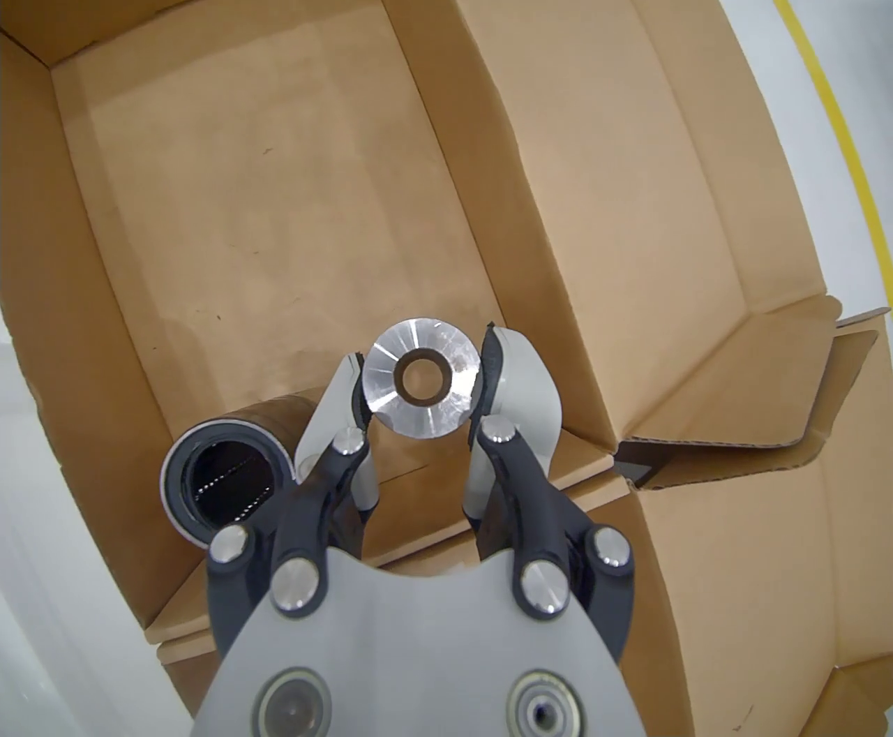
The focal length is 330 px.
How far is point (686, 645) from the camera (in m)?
0.147
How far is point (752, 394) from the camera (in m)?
0.142
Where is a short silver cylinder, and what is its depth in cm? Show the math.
Position in the image: (420, 338)
Opposite edges: (421, 317), (421, 438)
Apparent size = 438 - 317 = 121 px
Physical size ~ 3.9 cm
Depth = focal length * physical size / apparent size = 330 * 3.9 / 121 = 10.6 cm
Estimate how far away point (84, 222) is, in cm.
17.1
